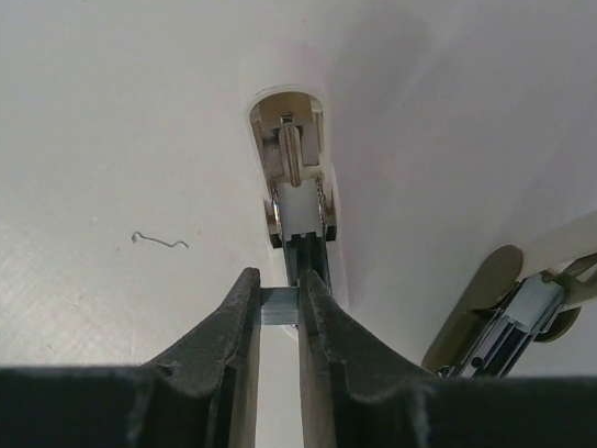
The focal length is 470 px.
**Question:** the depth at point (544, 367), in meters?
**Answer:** Around 0.188 m.

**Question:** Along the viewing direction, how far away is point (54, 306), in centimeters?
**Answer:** I'd estimate 18.3 cm.

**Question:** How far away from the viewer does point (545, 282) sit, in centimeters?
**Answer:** Its depth is about 16.0 cm.

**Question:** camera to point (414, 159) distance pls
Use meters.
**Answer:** Maybe 0.181 m.

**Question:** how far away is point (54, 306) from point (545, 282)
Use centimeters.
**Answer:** approx 18.2 cm

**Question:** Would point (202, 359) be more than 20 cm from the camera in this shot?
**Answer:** No

